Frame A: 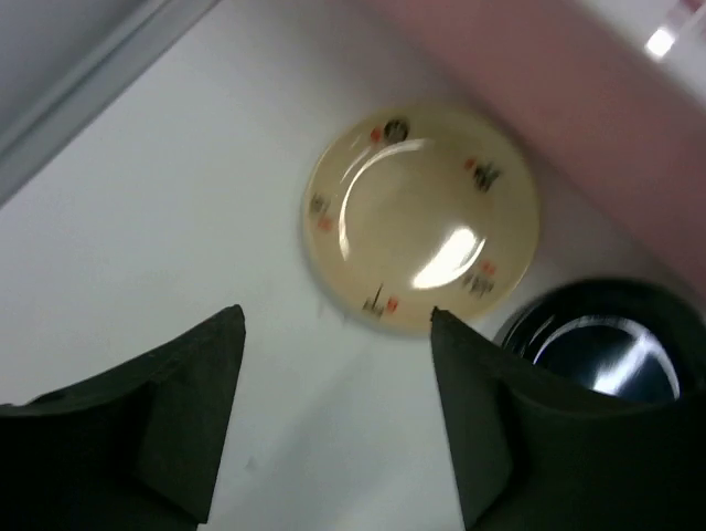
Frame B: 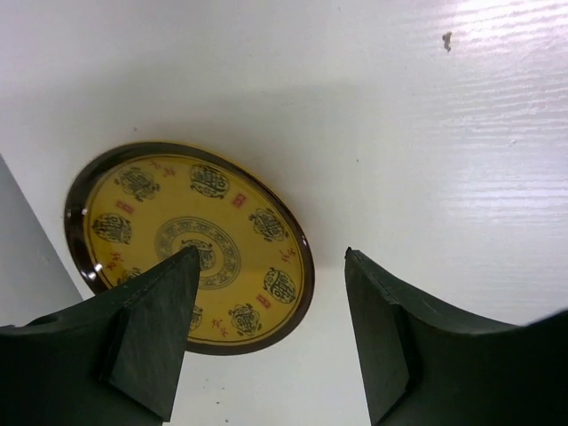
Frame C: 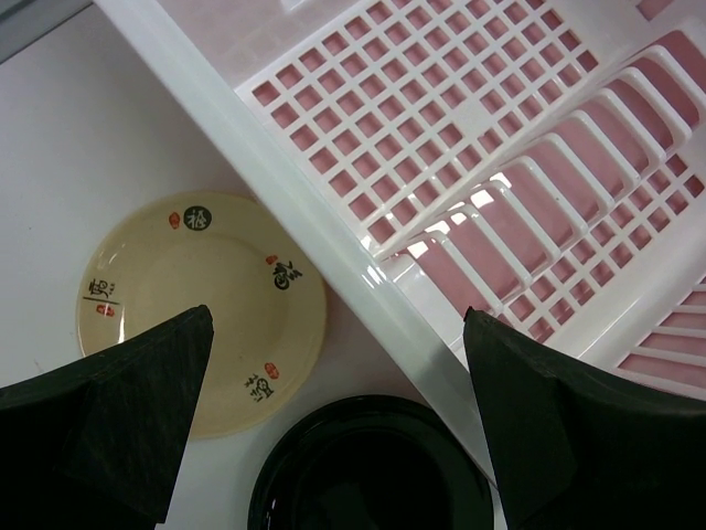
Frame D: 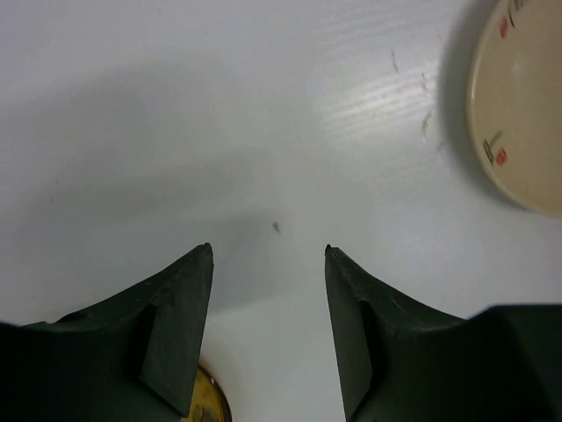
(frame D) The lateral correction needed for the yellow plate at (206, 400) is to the left.
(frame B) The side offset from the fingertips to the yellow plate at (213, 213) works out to 3.5 centimetres left.
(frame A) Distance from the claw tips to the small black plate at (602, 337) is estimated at 20.3 centimetres.
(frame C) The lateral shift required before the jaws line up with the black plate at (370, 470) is 1.5 centimetres right.
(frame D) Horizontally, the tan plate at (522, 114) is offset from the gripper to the right.
